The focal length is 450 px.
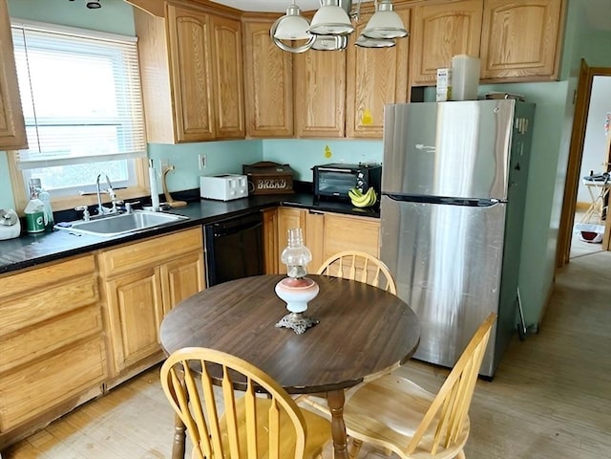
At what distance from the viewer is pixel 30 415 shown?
2203 mm

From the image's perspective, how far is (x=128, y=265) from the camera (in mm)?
2529

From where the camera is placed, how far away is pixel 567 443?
219 centimetres

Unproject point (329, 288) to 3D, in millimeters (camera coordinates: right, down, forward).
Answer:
(111, 267, 2064)

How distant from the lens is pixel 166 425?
7.63 feet

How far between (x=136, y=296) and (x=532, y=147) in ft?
8.89

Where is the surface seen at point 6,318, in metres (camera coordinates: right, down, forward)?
(-1.34, 0.40, 2.04)

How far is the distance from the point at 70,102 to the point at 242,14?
1406mm

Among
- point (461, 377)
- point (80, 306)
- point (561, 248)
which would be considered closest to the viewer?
point (461, 377)

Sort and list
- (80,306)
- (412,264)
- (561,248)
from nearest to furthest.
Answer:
(80,306)
(412,264)
(561,248)

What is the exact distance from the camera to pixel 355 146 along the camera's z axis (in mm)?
3707

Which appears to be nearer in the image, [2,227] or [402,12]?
[2,227]

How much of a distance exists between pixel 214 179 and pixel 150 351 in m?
1.37

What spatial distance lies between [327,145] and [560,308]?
2362mm

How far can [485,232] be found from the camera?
250cm

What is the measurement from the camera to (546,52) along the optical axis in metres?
2.64

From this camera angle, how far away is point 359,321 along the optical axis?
172 cm

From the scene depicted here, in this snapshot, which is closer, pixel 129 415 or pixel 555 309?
pixel 129 415

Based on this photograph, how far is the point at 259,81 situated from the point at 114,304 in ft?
6.55

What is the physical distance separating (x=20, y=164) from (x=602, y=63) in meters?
4.91

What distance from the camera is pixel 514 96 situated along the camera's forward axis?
2.73 metres

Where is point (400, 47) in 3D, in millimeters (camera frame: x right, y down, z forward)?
(646, -1237, 3090)
